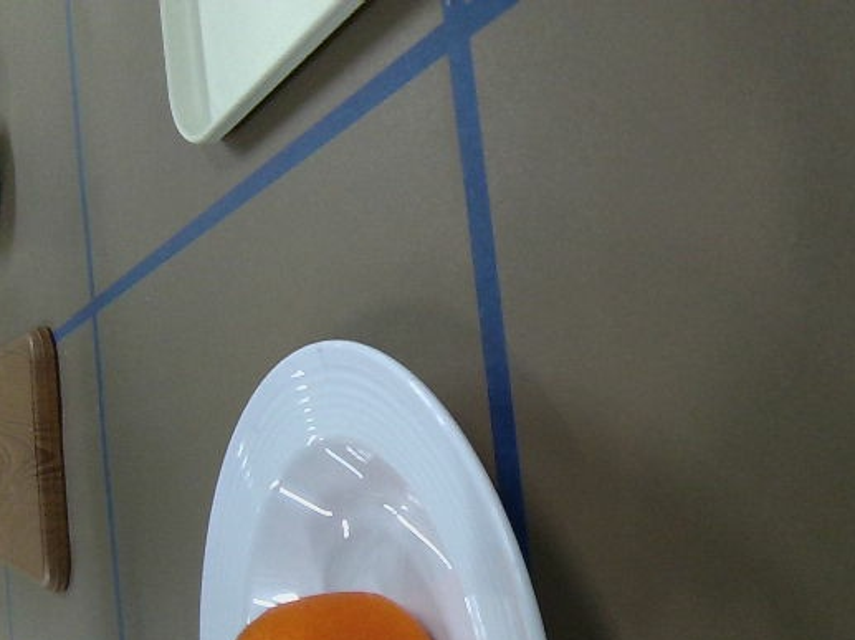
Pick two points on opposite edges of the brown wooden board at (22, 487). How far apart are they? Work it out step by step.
True span ≈ 20.2 cm
Endpoints: (13, 341), (28, 574)
Apparent span = sqrt((28 - 13)^2 + (574 - 341)^2) = 233 px
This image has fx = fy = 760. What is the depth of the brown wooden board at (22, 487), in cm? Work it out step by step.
Distance = focal length * true span / apparent span = 760 * 20.2 / 233 = 65.9 cm
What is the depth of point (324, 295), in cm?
29.5
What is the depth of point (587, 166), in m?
0.20
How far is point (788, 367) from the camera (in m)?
0.16
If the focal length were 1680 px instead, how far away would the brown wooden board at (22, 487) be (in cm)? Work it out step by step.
Distance = focal length * true span / apparent span = 1680 * 20.2 / 233 = 145.6 cm
